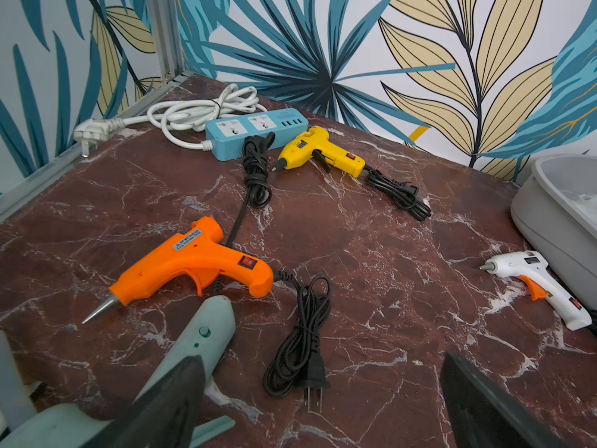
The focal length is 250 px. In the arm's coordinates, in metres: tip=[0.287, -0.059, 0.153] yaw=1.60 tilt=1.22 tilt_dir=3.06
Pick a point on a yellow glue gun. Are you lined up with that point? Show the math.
Yellow glue gun: at (321, 152)
Spot straight below the gripper: (267, 416)
Error right in the picture ≈ 0.037 m
Error up in the picture ≈ 0.321 m
Picture right, in the arm's axes = (cos(yaw), sin(yaw)) = (cos(1.60), sin(1.60)) = (-0.029, 1.000)
Picture up, in the arm's axes = (-sin(yaw), cos(yaw)) = (-1.000, -0.029)
Move = error right × picture right + error up × picture up = 0.037 × (-0.029, 1.000) + 0.321 × (-1.000, -0.029) = (-0.322, 0.028) m
New position = tip + move = (0.287, -0.059) + (-0.322, 0.028) = (-0.035, -0.031) m
Length of the move = √((-0.322)² + 0.028²) = 0.323 m
Lined up (within 0.02 m)? 0.323 ≥ 0.02, so no
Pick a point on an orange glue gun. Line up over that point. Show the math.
Orange glue gun: at (197, 260)
Spot straight below the gripper: (267, 416)
Error right in the picture ≈ -0.083 m
Error up in the picture ≈ 0.106 m
Picture right, in the arm's axes = (cos(yaw), sin(yaw)) = (cos(1.60), sin(1.60)) = (-0.029, 1.000)
Picture up, in the arm's axes = (-sin(yaw), cos(yaw)) = (-1.000, -0.029)
Move = error right × picture right + error up × picture up = -0.083 × (-0.029, 1.000) + 0.106 × (-1.000, -0.029) = (-0.104, -0.086) m
New position = tip + move = (0.287, -0.059) + (-0.104, -0.086) = (0.183, -0.145) m
Length of the move = √((-0.104)² + (-0.086)²) = 0.135 m
Lined up already (within 0.02 m)? 0.135 ≥ 0.02, so no
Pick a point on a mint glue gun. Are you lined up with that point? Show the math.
Mint glue gun: at (205, 334)
Spot straight below the gripper: (267, 416)
Error right in the picture ≈ -0.058 m
Error up in the picture ≈ 0.046 m
Picture right, in the arm's axes = (cos(yaw), sin(yaw)) = (cos(1.60), sin(1.60)) = (-0.029, 1.000)
Picture up, in the arm's axes = (-sin(yaw), cos(yaw)) = (-1.000, -0.029)
Move = error right × picture right + error up × picture up = -0.058 × (-0.029, 1.000) + 0.046 × (-1.000, -0.029) = (-0.044, -0.059) m
New position = tip + move = (0.287, -0.059) + (-0.044, -0.059) = (0.243, -0.118) m
Length of the move = √((-0.044)² + (-0.059)²) = 0.074 m
Lined up (within 0.02 m)? 0.074 ≥ 0.02, so no
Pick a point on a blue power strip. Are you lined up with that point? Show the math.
Blue power strip: at (256, 132)
Spot straight below the gripper: (267, 416)
Error right in the picture ≈ -0.066 m
Error up in the picture ≈ 0.311 m
Picture right, in the arm's axes = (cos(yaw), sin(yaw)) = (cos(1.60), sin(1.60)) = (-0.029, 1.000)
Picture up, in the arm's axes = (-sin(yaw), cos(yaw)) = (-1.000, -0.029)
Move = error right × picture right + error up × picture up = -0.066 × (-0.029, 1.000) + 0.311 × (-1.000, -0.029) = (-0.309, -0.075) m
New position = tip + move = (0.287, -0.059) + (-0.309, -0.075) = (-0.022, -0.134) m
Length of the move = √((-0.309)² + (-0.075)²) = 0.318 m
Lined up (within 0.02 m)? 0.318 ≥ 0.02, so no
